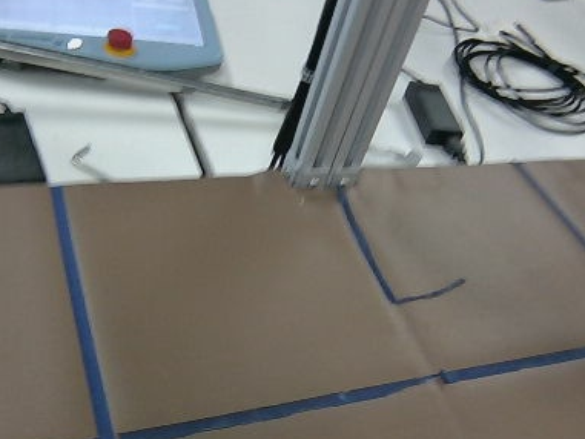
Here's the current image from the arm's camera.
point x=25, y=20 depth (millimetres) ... 818
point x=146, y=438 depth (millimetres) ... 447
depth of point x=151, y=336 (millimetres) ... 501
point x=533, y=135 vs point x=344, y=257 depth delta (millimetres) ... 376
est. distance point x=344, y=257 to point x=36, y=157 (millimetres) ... 304
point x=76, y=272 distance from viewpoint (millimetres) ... 524
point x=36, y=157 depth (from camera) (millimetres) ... 662
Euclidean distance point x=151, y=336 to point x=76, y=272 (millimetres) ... 78
